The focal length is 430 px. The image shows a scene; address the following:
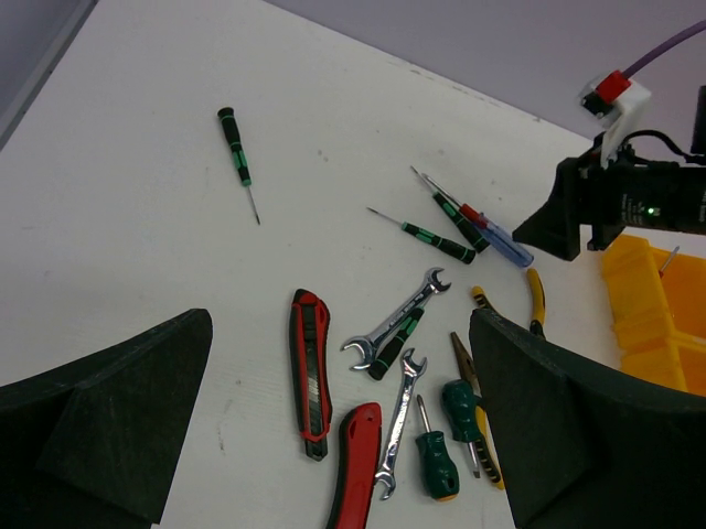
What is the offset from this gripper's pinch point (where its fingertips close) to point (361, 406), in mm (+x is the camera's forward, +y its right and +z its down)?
(253, 11, 110)

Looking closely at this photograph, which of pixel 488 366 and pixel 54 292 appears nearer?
pixel 488 366

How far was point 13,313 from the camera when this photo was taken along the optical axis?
350 millimetres

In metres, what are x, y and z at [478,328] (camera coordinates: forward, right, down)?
(0.140, 0.040, 0.019)

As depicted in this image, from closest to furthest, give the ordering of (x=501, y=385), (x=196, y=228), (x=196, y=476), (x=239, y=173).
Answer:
(x=501, y=385), (x=196, y=476), (x=196, y=228), (x=239, y=173)

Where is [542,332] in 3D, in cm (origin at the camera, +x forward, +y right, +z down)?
(52.5, 22.8, 7.5)

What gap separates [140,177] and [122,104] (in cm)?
9.6

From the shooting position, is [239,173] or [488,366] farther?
[239,173]

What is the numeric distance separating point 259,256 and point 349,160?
18.0 cm

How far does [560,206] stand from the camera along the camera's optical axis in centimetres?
40.6

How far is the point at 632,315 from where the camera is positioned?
556 millimetres

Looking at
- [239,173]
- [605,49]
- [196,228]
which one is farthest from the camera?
[605,49]

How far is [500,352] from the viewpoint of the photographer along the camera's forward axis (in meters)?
0.119

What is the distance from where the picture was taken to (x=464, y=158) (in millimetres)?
619

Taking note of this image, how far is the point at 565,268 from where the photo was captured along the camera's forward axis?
1.968 ft

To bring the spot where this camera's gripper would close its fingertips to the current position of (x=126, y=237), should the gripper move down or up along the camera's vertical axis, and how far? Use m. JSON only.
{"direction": "up", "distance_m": 0.048}

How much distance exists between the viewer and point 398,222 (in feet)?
1.734

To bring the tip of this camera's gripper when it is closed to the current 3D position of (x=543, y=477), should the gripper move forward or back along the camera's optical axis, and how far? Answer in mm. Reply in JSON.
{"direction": "back", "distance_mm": 57}

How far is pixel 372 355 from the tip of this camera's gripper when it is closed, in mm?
301

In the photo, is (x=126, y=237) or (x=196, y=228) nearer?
(x=126, y=237)

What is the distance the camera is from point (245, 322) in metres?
0.414

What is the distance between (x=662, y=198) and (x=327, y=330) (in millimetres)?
315

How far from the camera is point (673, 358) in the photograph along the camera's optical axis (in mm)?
493

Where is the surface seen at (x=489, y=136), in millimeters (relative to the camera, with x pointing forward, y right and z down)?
(660, 205, -207)

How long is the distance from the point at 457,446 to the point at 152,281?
34.1 cm

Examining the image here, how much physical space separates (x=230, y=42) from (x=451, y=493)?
57.9cm

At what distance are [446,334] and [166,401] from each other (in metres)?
0.405
